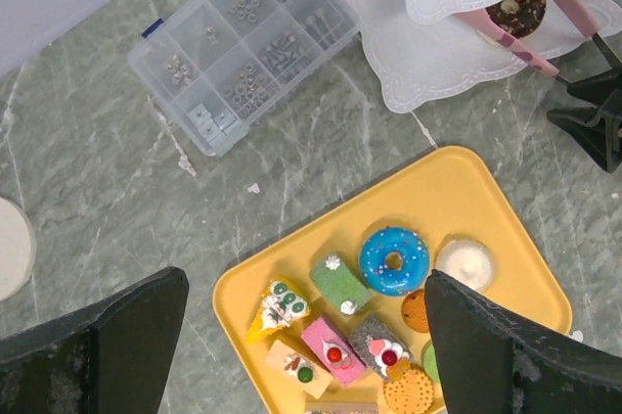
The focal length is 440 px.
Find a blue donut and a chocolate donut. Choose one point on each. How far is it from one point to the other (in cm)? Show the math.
Blue donut: at (396, 242), depth: about 42.0 cm
Chocolate donut: at (516, 14), depth: about 42.2 cm
Difference in the image plane: about 24.8 cm
Depth difference = 42.2 - 42.0 = 0.2 cm
Distance = sqrt(difference in the image plane^2 + depth difference^2) = sqrt(24.8^2 + 0.2^2) = 24.8 cm
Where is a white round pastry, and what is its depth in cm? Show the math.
Pixel: (464, 262)
Edges: (443, 247), (493, 276)
Span in pixels = sqrt((493 - 443)^2 + (276 - 247)^2) = 58 px
Real span: about 5.4 cm
Distance = focal length * real span / span in pixels = 440 * 5.4 / 58 = 41.0 cm
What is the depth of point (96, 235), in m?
0.476
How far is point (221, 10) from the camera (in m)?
0.438
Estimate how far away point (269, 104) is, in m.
0.433
